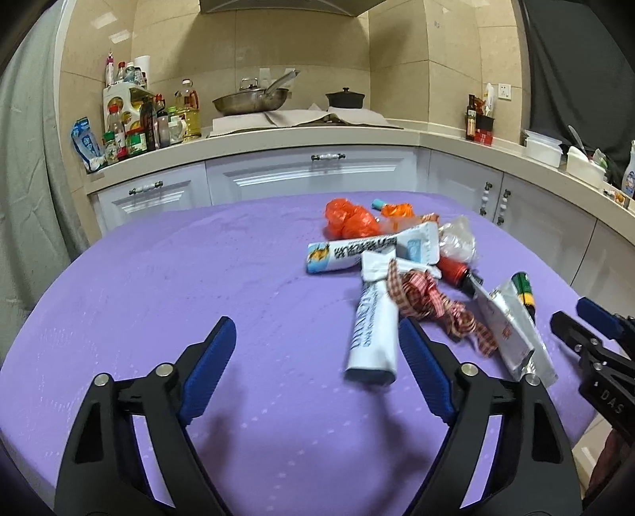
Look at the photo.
From the viewpoint of this photo, the surface at column 512, row 234 is 591 millimetres away.
The surface at column 317, row 271 sits 244 millimetres from the camera.
Seen from the camera, of the surface at column 418, row 147 and the surface at column 276, row 367 the further one is the surface at column 418, row 147.
The z-distance from the camera to the surface at column 425, row 93 is 861 millimetres.
The depth gap between the surface at column 252, row 392 and the farther surface at column 435, row 232 is 89 millimetres.
